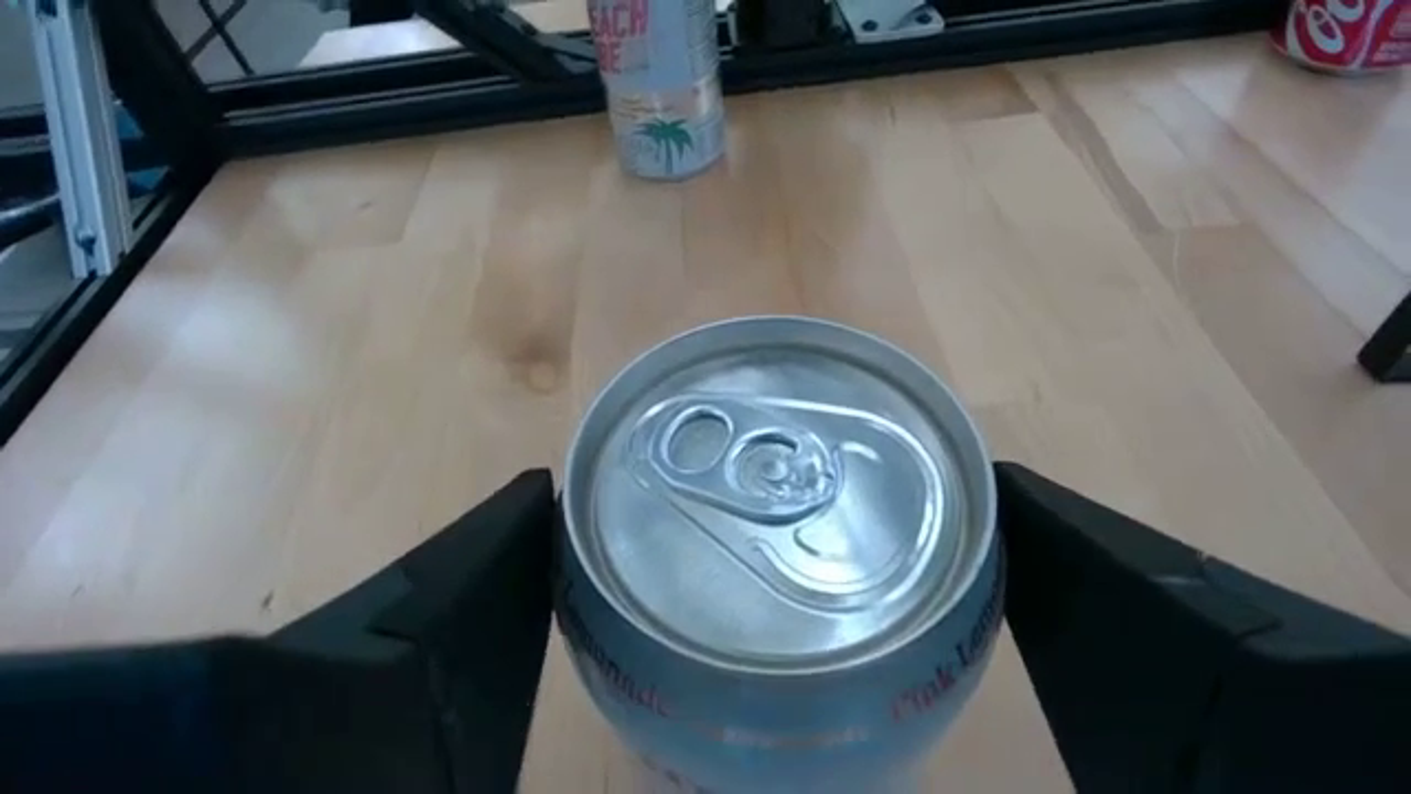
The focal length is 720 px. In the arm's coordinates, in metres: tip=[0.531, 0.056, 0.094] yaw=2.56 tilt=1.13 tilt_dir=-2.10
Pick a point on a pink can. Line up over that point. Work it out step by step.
Pink can: pixel (770, 576)
Spot straight below the gripper: (771, 521)
Error right in the image ≈ 0.000 m
Error up in the image ≈ -0.018 m
Image right, in the arm's axes = (cos(yaw), sin(yaw)) = (cos(2.56), sin(2.56)) = (-0.836, 0.549)
Image up, in the arm's axes = (-sin(yaw), cos(yaw)) = (-0.549, -0.836)
Move = error right × image right + error up × image up = 0.000 × (-0.836, 0.549) + (-0.018) × (-0.549, -0.836) = (0.010, 0.015) m
Target = tip + move = (0.531, 0.056) + (0.010, 0.015) = (0.541, 0.071) m
Distance to move = √(0.010² + 0.015²) = 0.018 m
Lined up before the move (within 0.02 m)? 0.018 < 0.02, so yes
